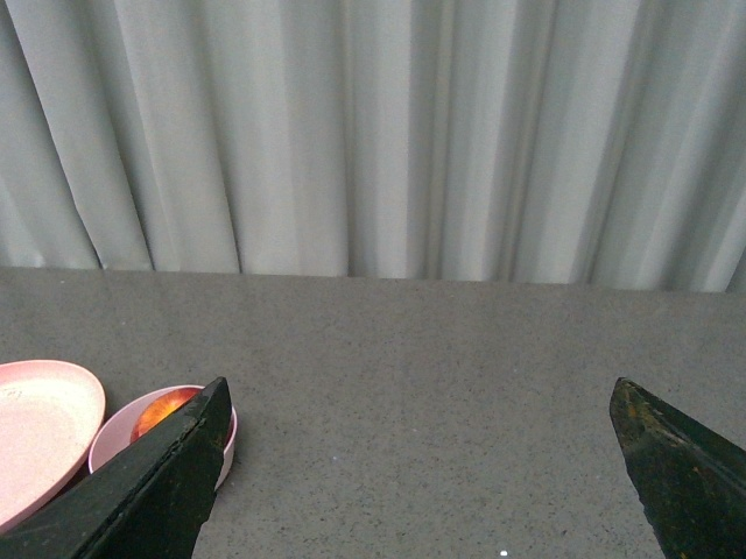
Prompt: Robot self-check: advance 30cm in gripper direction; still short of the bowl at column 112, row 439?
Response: No.

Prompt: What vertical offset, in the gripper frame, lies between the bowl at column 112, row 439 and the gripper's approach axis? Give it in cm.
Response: 25.4cm down.

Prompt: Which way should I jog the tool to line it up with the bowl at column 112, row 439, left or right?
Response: Left.

